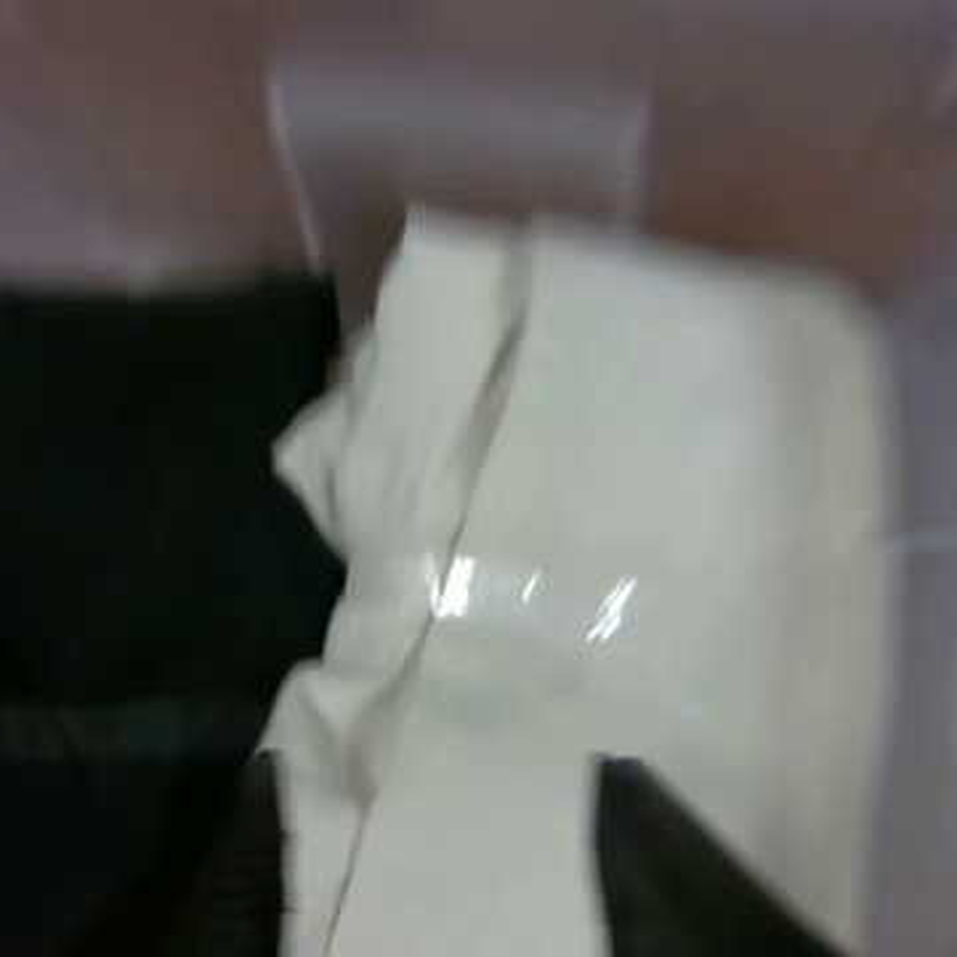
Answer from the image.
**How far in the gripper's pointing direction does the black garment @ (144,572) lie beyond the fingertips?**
115 millimeters forward.

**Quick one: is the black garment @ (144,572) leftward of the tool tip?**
Yes.

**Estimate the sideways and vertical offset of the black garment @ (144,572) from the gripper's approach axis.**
80 millimeters left, 41 millimeters down.

